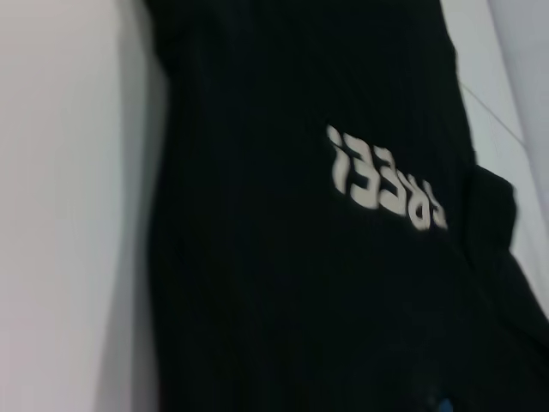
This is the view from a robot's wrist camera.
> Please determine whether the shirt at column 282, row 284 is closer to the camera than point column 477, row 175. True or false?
True.
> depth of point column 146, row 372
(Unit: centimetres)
18.8 centimetres.
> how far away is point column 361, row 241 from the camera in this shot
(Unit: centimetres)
34.1 centimetres.
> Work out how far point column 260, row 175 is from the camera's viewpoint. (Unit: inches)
10.6 inches.
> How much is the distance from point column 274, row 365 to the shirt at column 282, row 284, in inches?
1.6 inches.
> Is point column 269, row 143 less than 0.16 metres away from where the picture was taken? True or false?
False.
